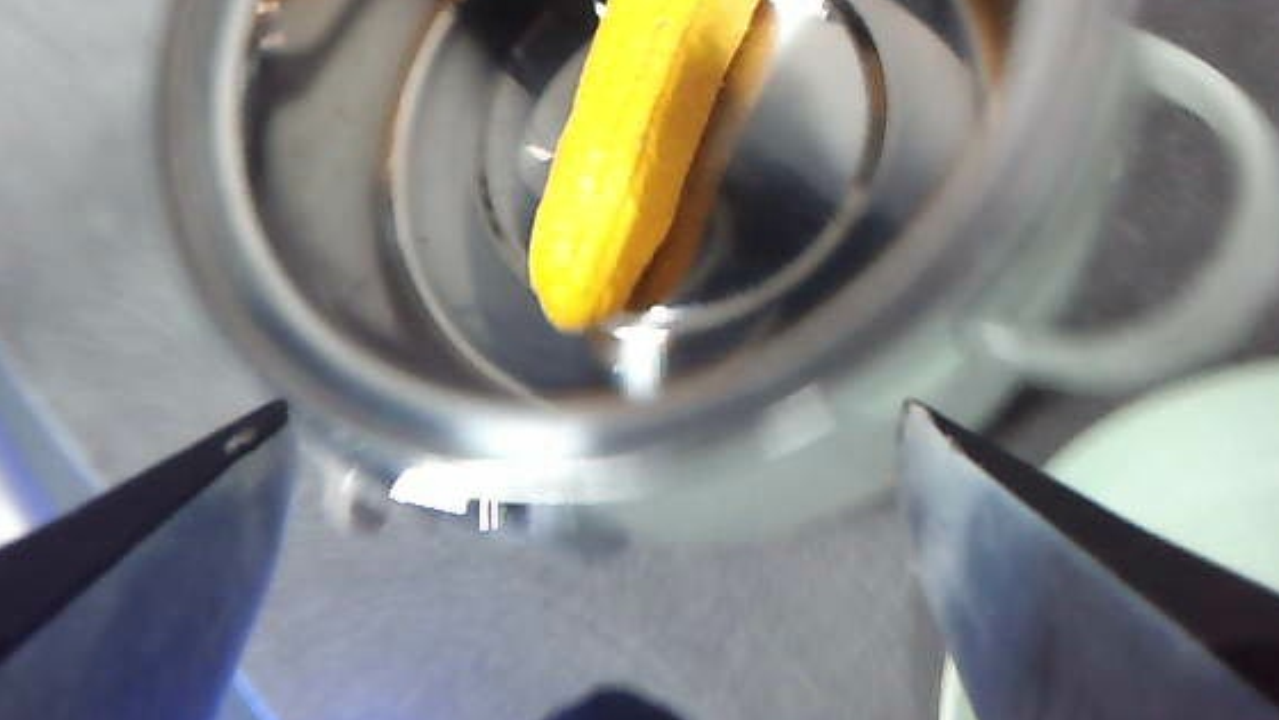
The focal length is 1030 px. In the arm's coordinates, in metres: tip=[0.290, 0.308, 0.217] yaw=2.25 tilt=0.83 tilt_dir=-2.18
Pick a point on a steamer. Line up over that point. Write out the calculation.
Steamer: pixel (195, 142)
Where the gripper would land: (788, 578)
Gap right in the picture ≈ -0.127 m
Gap up in the picture ≈ 0.095 m
Picture right, in the arm's axes = (cos(yaw), sin(yaw)) = (cos(2.25), sin(2.25)) = (-0.628, 0.778)
Picture up, in the arm's axes = (-sin(yaw), cos(yaw)) = (-0.778, -0.628)
Move = gap right × picture right + gap up × picture up = -0.127 × (-0.628, 0.778) + 0.095 × (-0.778, -0.628) = (0.006, -0.158) m
Target = tip + move = (0.290, 0.308) + (0.006, -0.158) = (0.296, 0.150) m
Length of the move = √(0.006² + (-0.158)²) = 0.158 m
Lined up before moving (within 0.02 m)? 0.158 ≥ 0.02, so no
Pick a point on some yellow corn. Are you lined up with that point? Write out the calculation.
Yellow corn: pixel (647, 104)
Where the gripper would land: (788, 578)
Gap right in the picture ≈ -0.021 m
Gap up in the picture ≈ 0.119 m
Picture right, in the arm's axes = (cos(yaw), sin(yaw)) = (cos(2.25), sin(2.25)) = (-0.628, 0.778)
Picture up, in the arm's axes = (-sin(yaw), cos(yaw)) = (-0.778, -0.628)
Move = gap right × picture right + gap up × picture up = -0.021 × (-0.628, 0.778) + 0.119 × (-0.778, -0.628) = (-0.079, -0.091) m
Target = tip + move = (0.290, 0.308) + (-0.079, -0.091) = (0.211, 0.217) m
Length of the move = √((-0.079)² + (-0.091)²) = 0.121 m
Lined up (within 0.02 m)? 0.121 ≥ 0.02, so no
